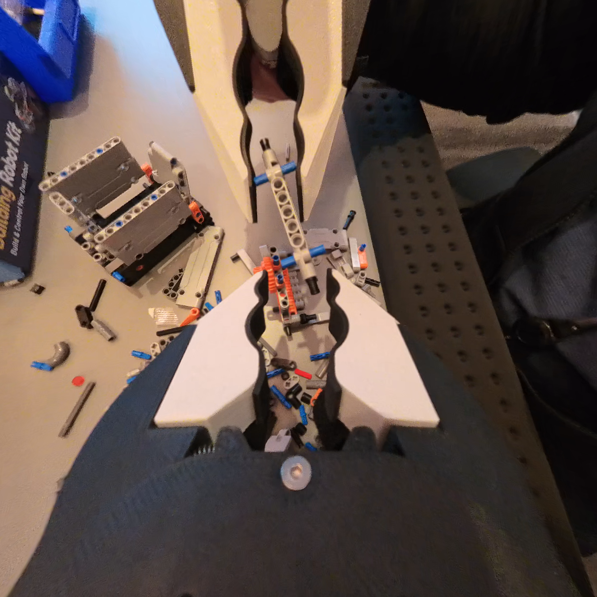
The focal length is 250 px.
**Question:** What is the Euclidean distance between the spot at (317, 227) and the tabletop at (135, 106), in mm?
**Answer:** 280

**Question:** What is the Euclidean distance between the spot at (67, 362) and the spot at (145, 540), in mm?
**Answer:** 254

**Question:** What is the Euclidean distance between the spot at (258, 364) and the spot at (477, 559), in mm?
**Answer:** 59

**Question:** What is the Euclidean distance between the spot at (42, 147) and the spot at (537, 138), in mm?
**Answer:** 1987

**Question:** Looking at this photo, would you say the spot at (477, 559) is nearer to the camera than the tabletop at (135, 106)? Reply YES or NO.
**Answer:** YES.

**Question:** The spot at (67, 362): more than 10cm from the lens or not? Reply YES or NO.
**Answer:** YES.

